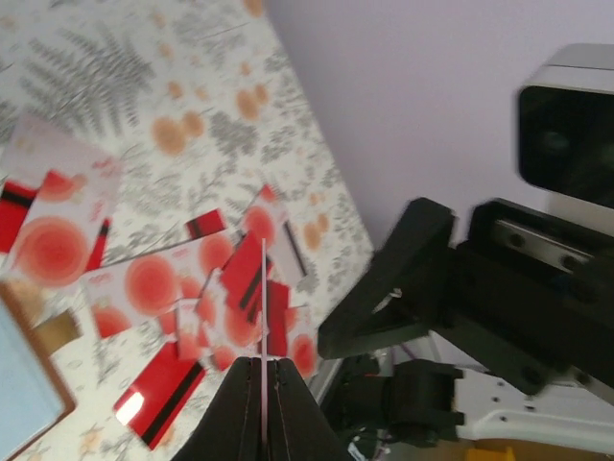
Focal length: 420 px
[INFO] camera range to the red card at (149,405): 34 centimetres
[INFO] the red card at (149,405) measured width: 7 centimetres
